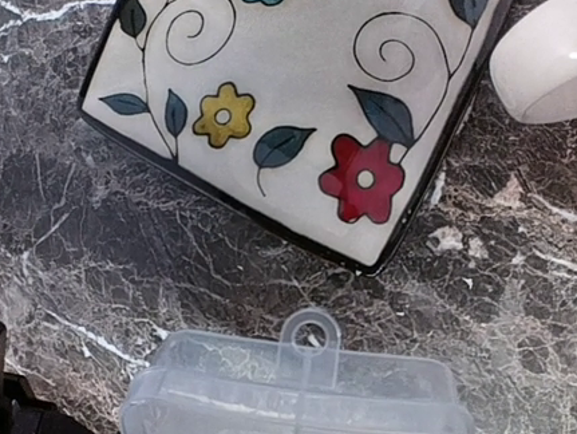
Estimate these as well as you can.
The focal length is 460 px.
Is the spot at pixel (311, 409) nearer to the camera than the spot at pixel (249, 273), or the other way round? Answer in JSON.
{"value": "spot at pixel (311, 409)"}

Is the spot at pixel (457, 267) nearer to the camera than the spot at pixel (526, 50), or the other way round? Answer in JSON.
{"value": "spot at pixel (526, 50)"}

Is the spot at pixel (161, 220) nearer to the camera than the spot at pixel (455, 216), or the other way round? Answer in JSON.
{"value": "spot at pixel (455, 216)"}

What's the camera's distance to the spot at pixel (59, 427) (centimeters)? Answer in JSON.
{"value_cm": 12.2}

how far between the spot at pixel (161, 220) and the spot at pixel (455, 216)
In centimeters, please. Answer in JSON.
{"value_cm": 16.1}

